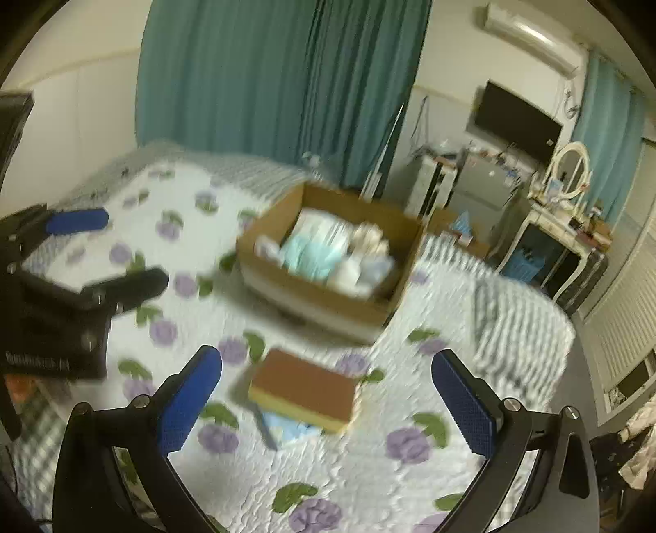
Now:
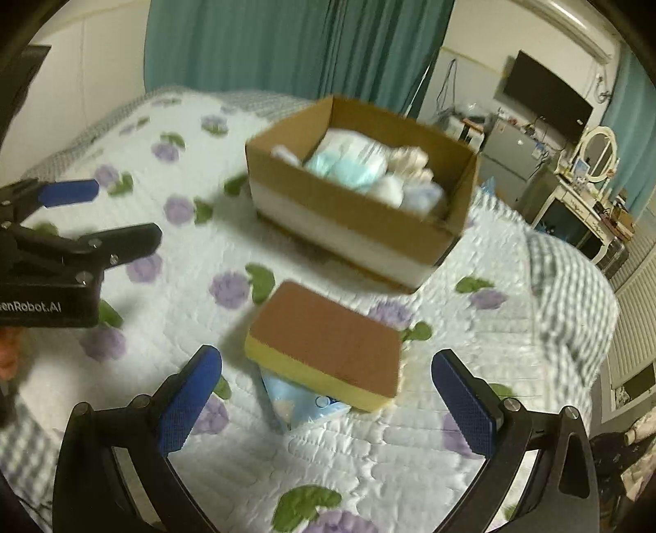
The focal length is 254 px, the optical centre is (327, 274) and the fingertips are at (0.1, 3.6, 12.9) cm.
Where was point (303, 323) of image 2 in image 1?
[287, 376]
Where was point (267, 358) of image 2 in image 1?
[263, 399]
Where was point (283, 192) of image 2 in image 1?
[267, 278]
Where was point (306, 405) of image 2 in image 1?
[292, 430]
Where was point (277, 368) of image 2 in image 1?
[270, 406]
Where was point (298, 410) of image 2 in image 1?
[286, 433]
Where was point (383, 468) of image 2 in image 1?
[346, 470]
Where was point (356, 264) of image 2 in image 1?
[326, 326]
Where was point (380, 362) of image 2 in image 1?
[340, 400]
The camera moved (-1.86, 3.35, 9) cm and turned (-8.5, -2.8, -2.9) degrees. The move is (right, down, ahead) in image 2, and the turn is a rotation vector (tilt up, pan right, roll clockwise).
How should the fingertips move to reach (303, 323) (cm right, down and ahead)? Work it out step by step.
Match in image 1: (287, 376)
Lens distortion: small
Without the rotation = (287, 376) rotated by (8.5, 2.8, 2.9) degrees = (297, 332)
Disparity in y = 332 - 323 = 9 px, too small to triangulate
Depth by eye ≈ 17.8 cm
Right of the camera = (x - centre x) * depth / focal length = (303 - 327) * 17.8 / 254 = -1.7 cm
Down from the camera = (y - centre y) * depth / focal length = (323 - 274) * 17.8 / 254 = 3.4 cm
From the fingertips = (right, down, depth) - fingertips = (-1.7, 3.4, 17.8) - (0.1, 3.6, 12.9) = (-1.8, -0.2, 4.9) cm
Would closing now pinch that exact spot? no
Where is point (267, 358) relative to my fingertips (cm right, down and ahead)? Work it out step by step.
Match in image 1: (263, 399)
Lens distortion: too large to triangulate
Depth by eye ≈ 15.9 cm
Right of the camera ≈ -4.0 cm
Down from the camera ≈ 5.5 cm
From the fingertips = (right, down, depth) - fingertips = (-4.0, 5.5, 15.9) - (0.1, 3.6, 12.9) = (-4.1, 1.9, 3.0) cm
Would closing now pinch that exact spot? no
